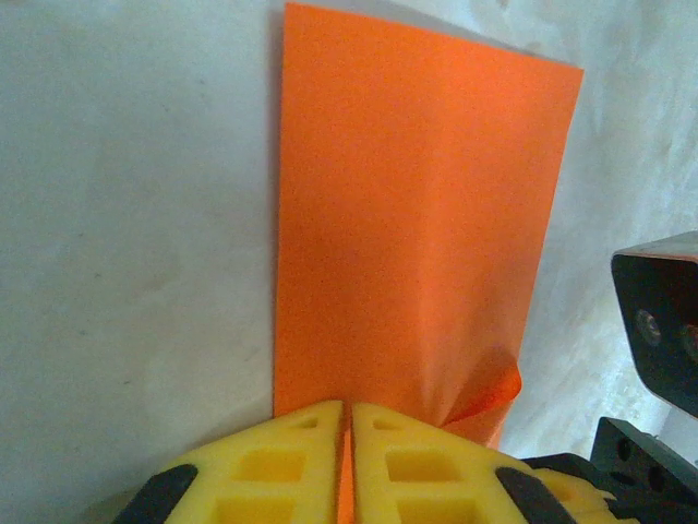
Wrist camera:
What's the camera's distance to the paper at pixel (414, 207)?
Approx. 8.8 centimetres
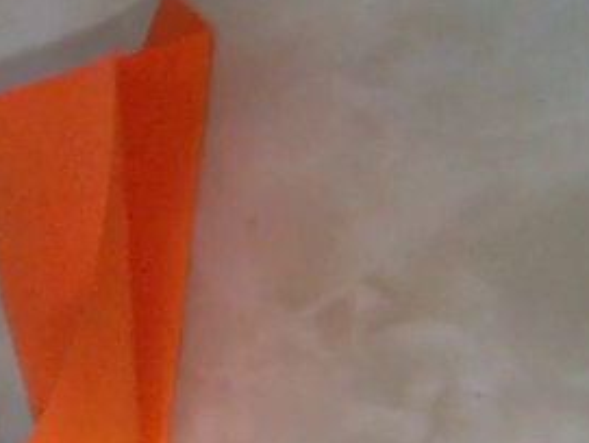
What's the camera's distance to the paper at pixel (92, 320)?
Approx. 17.7 centimetres
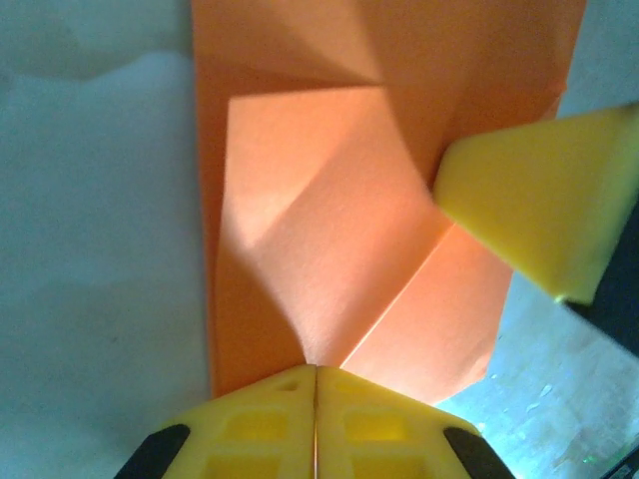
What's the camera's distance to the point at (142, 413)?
Approx. 7.3 centimetres
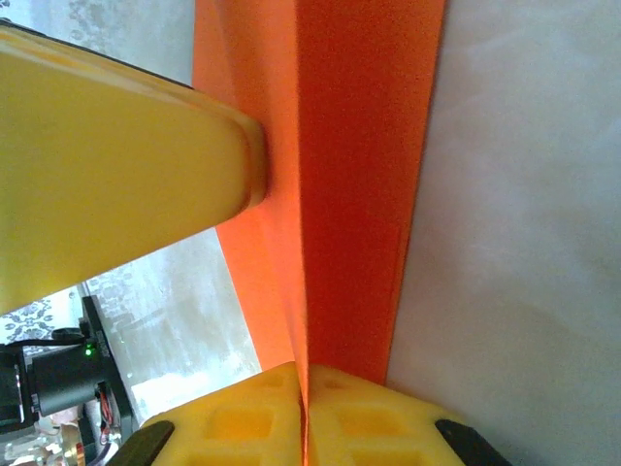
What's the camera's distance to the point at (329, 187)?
Approx. 7.4 centimetres
